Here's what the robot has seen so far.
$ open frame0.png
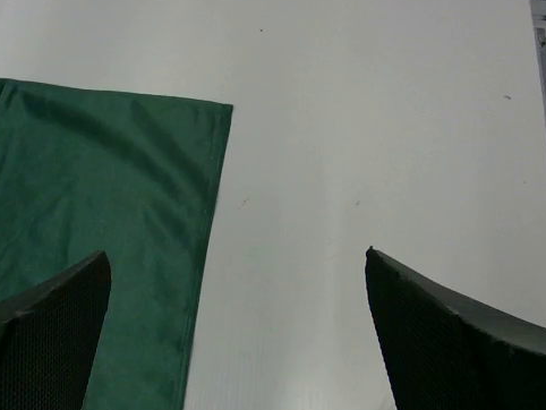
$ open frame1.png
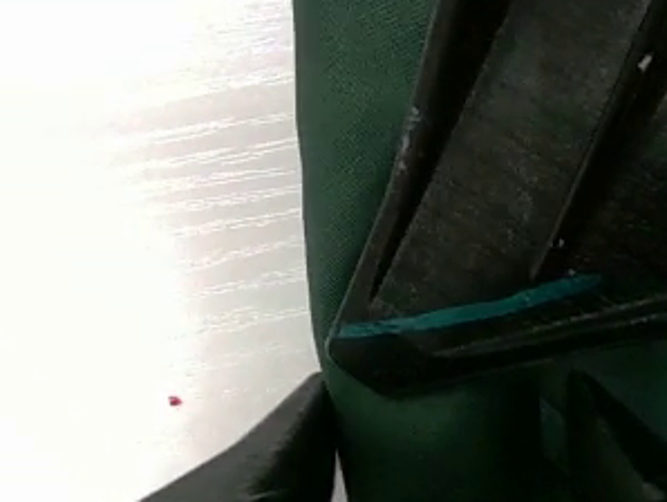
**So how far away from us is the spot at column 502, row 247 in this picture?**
around 10.9 centimeters

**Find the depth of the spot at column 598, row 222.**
around 10.1 centimeters

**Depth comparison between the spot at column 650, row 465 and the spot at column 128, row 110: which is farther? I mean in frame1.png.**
the spot at column 128, row 110

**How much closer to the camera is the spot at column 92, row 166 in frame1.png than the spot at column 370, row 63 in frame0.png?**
31.0 centimeters

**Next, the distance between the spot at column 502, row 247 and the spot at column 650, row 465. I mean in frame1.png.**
around 3.2 centimeters

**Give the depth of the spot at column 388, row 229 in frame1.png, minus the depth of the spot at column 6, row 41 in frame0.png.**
-34.7 centimeters

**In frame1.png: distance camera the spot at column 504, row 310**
around 11.1 centimeters

